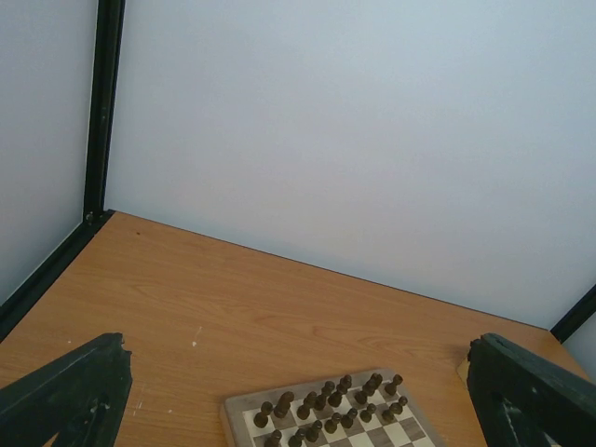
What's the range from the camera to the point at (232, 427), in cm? Its depth is about 42cm.
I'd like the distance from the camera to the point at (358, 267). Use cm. Around 86cm.
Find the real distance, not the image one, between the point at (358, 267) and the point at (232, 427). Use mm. I get 512mm.
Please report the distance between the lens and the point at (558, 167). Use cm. Somewhere near 75cm.
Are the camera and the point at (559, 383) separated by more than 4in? No
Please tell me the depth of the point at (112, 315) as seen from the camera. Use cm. 52cm.
